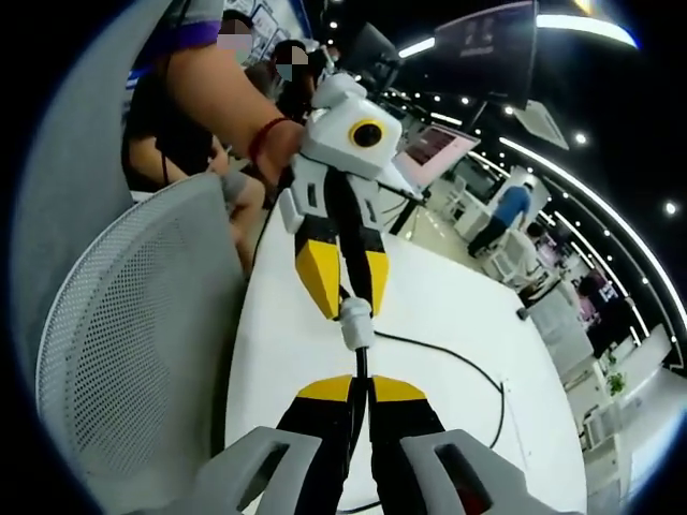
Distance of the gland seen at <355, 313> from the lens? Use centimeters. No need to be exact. It's about 13 cm away.
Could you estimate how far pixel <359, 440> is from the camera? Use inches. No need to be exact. Looks like 9 in.
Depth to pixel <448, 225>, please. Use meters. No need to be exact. That's 4.04 m.
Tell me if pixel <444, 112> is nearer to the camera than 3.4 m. no
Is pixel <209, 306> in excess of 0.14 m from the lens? yes
